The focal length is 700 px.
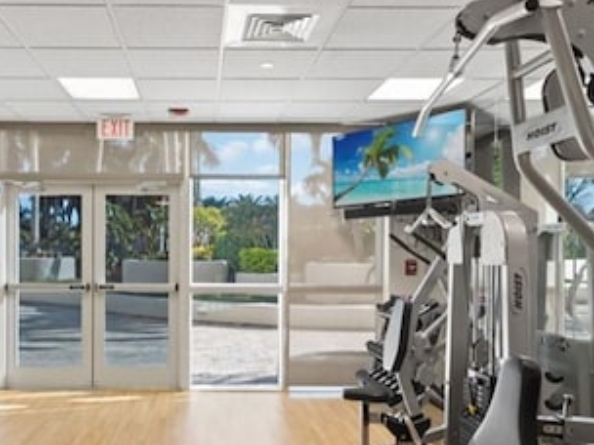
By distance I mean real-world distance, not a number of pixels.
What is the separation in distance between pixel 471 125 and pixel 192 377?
3474 mm

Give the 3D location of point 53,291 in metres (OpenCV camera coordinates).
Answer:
(-2.39, 0.68, 6.57)

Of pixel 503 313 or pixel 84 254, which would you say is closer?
pixel 503 313

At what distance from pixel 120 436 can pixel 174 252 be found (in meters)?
2.30

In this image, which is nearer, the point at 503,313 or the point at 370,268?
the point at 503,313

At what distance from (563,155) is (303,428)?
132 inches

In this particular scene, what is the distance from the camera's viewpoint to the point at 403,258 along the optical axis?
6.87 m

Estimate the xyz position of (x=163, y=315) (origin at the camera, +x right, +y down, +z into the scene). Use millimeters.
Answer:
(-1330, 919, 6751)

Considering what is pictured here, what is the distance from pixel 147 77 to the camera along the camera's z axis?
16.5ft

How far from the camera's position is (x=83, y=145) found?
667 cm

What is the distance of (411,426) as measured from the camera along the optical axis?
3569 mm

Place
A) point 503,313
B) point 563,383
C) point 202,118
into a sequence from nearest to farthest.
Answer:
point 503,313 → point 563,383 → point 202,118

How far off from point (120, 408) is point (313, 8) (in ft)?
12.1

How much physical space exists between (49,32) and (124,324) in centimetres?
348

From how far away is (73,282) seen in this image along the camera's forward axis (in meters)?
6.62

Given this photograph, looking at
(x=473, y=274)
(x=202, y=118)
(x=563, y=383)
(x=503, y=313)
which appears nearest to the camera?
(x=503, y=313)

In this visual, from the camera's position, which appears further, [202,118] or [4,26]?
[202,118]

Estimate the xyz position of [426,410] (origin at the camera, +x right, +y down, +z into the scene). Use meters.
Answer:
(1.00, 1.50, 5.63)

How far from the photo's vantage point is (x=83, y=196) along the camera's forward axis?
6678 millimetres

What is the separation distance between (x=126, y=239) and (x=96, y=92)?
176cm

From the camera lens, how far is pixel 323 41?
4346 mm

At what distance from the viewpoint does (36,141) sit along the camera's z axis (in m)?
6.59

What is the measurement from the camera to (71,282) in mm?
6620
